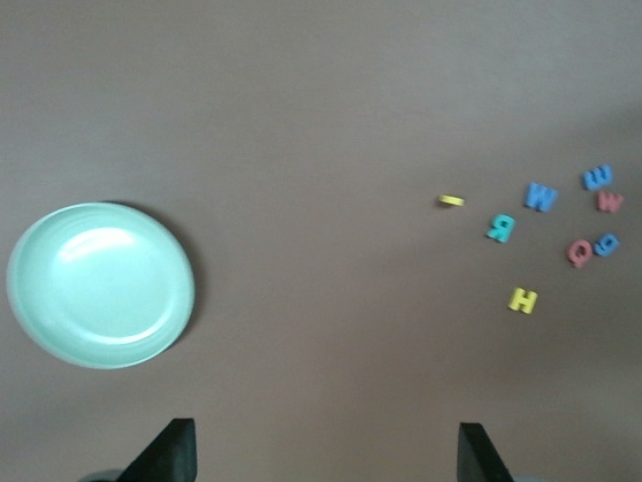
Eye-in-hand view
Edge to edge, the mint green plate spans 205 millimeters.
